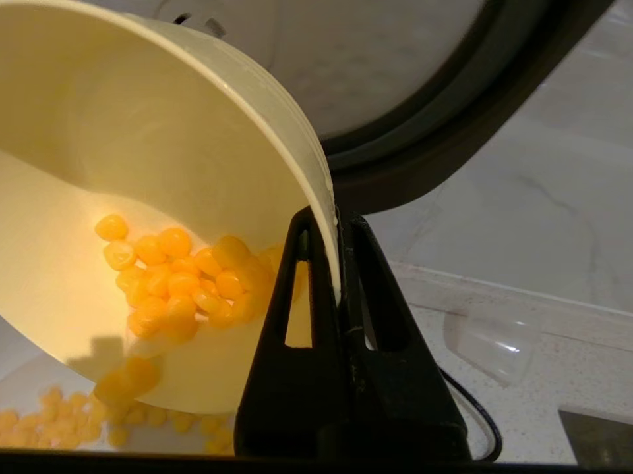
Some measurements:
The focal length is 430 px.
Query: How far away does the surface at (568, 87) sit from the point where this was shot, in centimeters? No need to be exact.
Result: 33 cm
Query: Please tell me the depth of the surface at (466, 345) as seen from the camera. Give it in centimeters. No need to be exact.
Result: 43 cm
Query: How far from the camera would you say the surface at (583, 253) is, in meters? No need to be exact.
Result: 0.42 m
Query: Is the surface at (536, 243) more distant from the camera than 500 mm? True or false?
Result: false
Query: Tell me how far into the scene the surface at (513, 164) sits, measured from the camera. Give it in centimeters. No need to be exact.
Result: 38 cm
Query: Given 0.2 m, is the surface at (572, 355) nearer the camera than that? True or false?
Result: false
